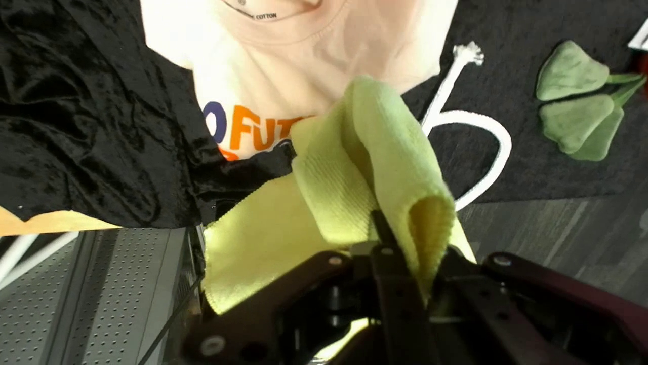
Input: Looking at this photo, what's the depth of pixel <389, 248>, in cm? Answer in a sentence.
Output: The camera is separated from pixel <389, 248> by 13.1 cm.
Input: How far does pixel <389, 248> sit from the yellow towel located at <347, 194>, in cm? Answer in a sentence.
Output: The distance of the yellow towel located at <347, 194> from pixel <389, 248> is about 4.1 cm.
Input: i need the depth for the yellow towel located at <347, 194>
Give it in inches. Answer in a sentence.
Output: The yellow towel located at <347, 194> appears at a camera distance of 6.5 in.
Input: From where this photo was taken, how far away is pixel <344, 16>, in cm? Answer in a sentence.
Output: Relative to the camera, pixel <344, 16> sits at a depth of 25.8 cm.
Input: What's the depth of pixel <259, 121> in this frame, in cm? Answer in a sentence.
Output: The z-distance from the camera to pixel <259, 121> is 31.7 cm.
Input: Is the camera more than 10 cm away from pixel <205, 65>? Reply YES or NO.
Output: YES
